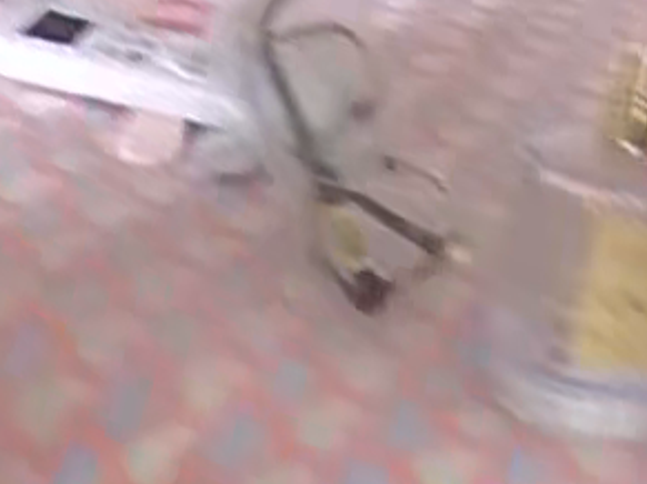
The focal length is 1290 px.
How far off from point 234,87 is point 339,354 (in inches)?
4.74

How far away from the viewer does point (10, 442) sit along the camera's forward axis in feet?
1.009

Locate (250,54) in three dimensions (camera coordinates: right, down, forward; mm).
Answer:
(-23, -59, 414)

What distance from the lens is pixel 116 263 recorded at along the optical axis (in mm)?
356

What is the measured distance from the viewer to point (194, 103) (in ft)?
1.382

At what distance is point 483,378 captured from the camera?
1.103ft

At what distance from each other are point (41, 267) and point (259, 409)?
0.265 feet

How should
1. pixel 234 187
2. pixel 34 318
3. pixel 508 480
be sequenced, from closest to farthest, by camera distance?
pixel 508 480, pixel 34 318, pixel 234 187

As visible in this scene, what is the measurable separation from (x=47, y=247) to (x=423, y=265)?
10.4 centimetres

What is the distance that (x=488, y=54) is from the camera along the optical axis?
19.70 inches

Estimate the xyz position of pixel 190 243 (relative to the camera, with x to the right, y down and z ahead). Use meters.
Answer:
(-0.038, 0.000, 0.368)

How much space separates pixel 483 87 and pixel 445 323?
141mm

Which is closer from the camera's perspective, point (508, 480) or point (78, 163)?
point (508, 480)

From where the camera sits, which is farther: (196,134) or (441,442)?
(196,134)

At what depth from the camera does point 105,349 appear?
327 mm

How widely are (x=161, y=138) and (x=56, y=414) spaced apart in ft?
0.441

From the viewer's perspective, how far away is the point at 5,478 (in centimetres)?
30.4

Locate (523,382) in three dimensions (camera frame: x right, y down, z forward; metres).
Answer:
(0.053, 0.037, 0.339)

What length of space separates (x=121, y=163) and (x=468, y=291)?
0.123 meters

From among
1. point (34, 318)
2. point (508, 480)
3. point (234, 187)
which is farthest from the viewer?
point (234, 187)

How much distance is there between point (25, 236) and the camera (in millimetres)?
362

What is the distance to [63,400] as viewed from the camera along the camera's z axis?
12.38 inches
